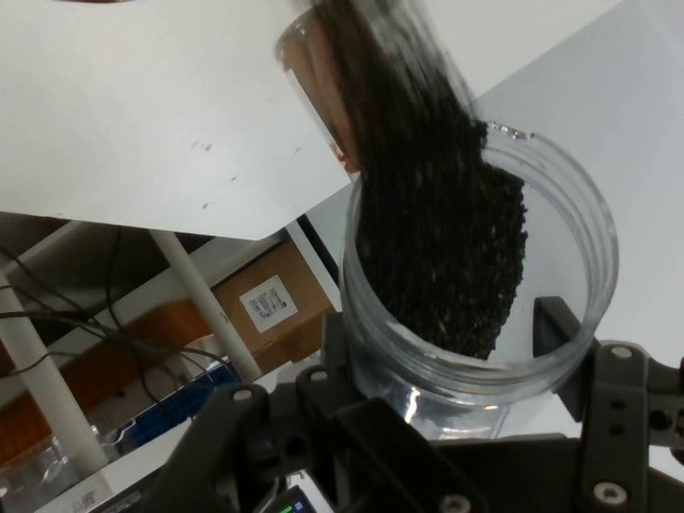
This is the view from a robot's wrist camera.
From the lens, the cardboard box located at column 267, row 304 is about 1.447 m away.
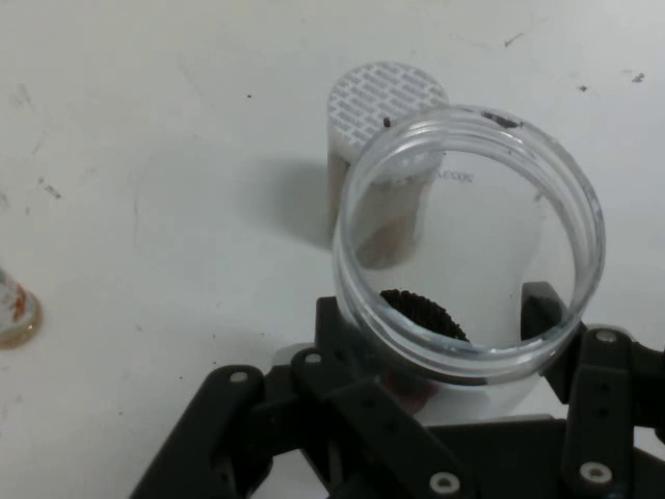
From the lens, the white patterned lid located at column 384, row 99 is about 0.327 m away.
